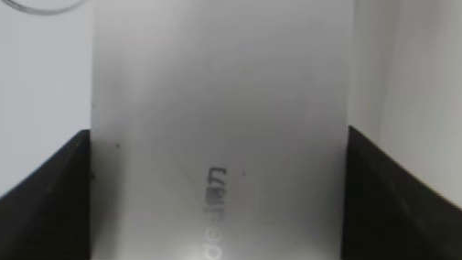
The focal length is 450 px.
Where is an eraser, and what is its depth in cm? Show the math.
Pixel: (221, 118)
Opposite edges: (91, 113), (346, 123)
Size in pixels = √((346 − 91)² + (123 − 113)²) = 255 px
Actual size ≈ 5.9 cm
Depth = focal length × actual size / size in pixels = 450 × 5.9 / 255 = 10.4 cm
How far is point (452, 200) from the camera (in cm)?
22.1
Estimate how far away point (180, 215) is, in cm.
10.4
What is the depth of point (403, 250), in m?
0.079
